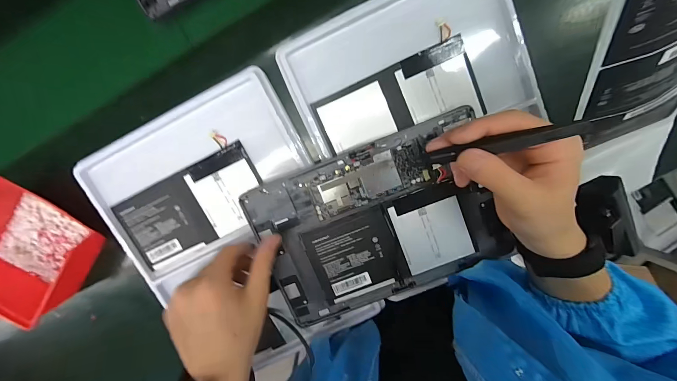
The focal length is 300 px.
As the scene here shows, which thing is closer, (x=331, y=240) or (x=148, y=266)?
(x=331, y=240)

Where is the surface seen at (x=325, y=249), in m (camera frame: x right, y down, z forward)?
(-0.014, 0.065, 0.332)

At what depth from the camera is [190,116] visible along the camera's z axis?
0.34 metres

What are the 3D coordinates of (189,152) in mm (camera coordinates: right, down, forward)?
(-170, -44, 347)

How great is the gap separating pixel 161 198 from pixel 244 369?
209 millimetres

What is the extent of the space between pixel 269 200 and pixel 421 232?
0.17 meters

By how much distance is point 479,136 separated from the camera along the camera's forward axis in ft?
0.69

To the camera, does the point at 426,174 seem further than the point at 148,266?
No

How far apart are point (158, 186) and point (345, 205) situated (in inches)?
8.51

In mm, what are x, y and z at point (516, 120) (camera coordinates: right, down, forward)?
(120, -47, 205)

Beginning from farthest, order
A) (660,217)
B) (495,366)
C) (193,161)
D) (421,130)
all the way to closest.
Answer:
(660,217) > (193,161) > (421,130) > (495,366)

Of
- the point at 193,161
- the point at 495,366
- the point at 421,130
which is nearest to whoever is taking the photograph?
the point at 495,366

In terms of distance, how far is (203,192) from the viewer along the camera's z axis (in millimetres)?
351

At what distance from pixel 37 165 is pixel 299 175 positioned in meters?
0.31

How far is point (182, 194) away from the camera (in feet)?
1.15

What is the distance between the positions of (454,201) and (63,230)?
1.549 ft

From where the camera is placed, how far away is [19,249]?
384 mm

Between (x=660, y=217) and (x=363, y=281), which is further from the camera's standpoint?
(x=660, y=217)

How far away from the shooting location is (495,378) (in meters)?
0.20

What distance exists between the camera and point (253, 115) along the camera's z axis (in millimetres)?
335

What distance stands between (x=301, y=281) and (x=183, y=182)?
17.5cm

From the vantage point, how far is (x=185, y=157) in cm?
34.7

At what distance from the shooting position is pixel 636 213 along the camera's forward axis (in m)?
0.80
